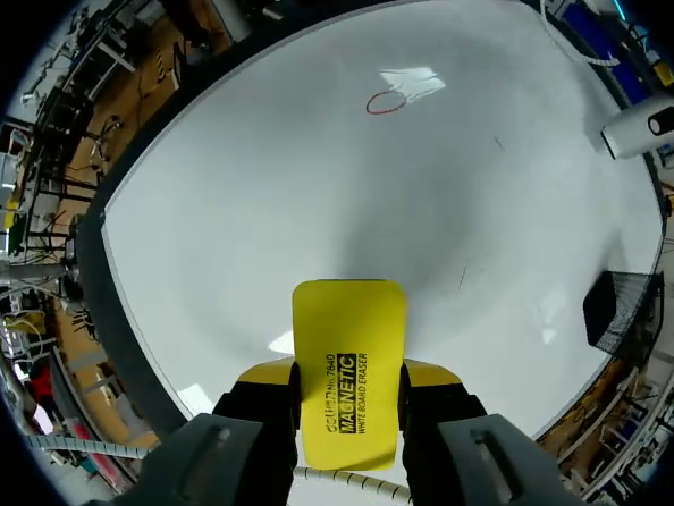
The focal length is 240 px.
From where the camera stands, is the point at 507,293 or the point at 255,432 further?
the point at 507,293

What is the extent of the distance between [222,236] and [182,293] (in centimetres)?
7.6

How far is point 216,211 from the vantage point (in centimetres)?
19.6

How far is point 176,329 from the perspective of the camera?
20.1cm

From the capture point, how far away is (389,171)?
17.9 cm

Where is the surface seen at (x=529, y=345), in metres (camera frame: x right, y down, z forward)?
(0.184, 0.089, 0.162)

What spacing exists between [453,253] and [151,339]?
13.01 inches

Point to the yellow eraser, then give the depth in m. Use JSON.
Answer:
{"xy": [350, 321], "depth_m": 0.092}

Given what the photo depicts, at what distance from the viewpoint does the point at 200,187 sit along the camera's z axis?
0.199 meters

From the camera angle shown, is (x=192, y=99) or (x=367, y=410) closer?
(x=367, y=410)

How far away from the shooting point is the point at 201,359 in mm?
197

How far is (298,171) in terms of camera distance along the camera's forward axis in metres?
0.188

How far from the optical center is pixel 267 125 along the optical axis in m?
0.192

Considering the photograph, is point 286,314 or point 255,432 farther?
point 286,314

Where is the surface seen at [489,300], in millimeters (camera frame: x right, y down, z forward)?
(128, 39, 169)

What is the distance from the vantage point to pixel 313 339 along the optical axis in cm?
9.1

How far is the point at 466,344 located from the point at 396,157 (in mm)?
167

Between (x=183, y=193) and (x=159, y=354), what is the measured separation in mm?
185
